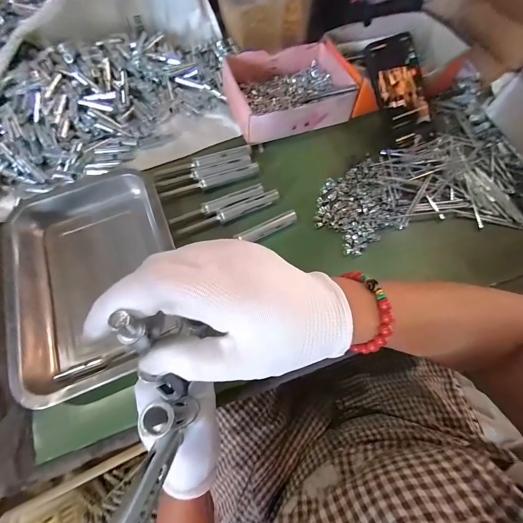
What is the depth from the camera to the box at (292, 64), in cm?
44.7
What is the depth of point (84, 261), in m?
0.325
